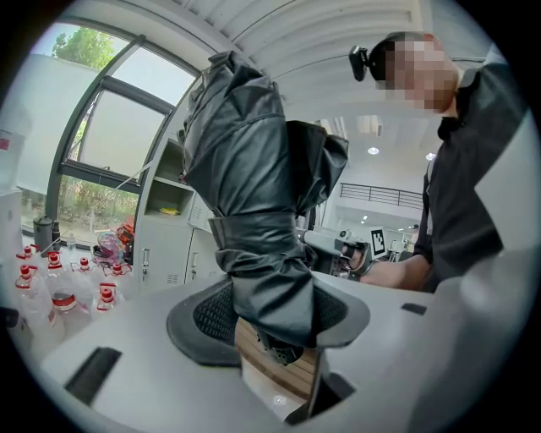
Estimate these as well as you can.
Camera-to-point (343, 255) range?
22.9 centimetres
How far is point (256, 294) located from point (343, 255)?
21.5 centimetres
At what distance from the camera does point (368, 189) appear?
473.7 centimetres
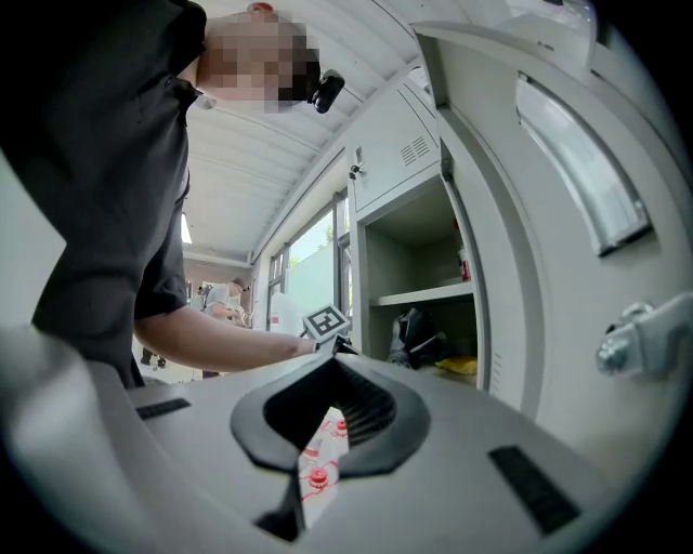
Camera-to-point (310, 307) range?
215.8 centimetres
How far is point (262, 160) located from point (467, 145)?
233.2 centimetres
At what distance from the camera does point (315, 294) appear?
210.2 centimetres
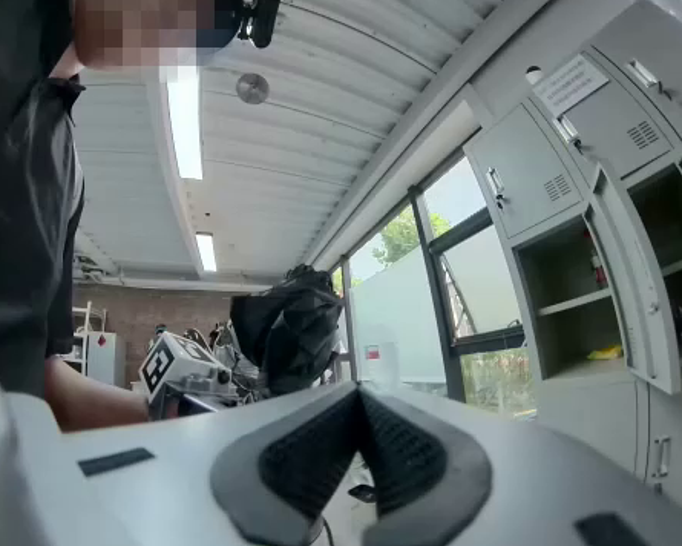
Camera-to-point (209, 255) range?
319.1 centimetres
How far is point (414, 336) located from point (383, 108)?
210.3 centimetres
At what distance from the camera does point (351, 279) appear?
356.5 centimetres
